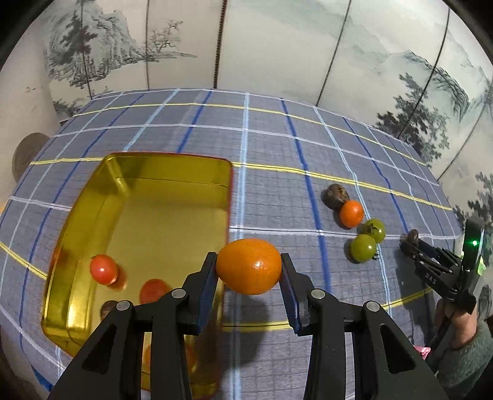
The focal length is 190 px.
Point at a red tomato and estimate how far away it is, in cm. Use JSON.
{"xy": [103, 267], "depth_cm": 13.6}
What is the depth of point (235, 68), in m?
0.66
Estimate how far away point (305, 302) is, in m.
0.07
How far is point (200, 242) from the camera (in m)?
0.20
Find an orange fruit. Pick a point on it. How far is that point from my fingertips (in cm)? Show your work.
Where the fingertips would meet: at (246, 257), depth ~ 13.1 cm
Orange fruit: at (247, 264), depth ~ 9.7 cm
Ahead = object depth - fingertip depth = 9.7 - 13.1 = -3.4 cm
Right of the fingertips ~ 0.0 cm
Down from the fingertips ~ -0.5 cm
Distance = sqrt(ahead**2 + right**2 + down**2) = sqrt((-3.4)**2 + 0.0**2 + (-0.5)**2) = 3.4 cm
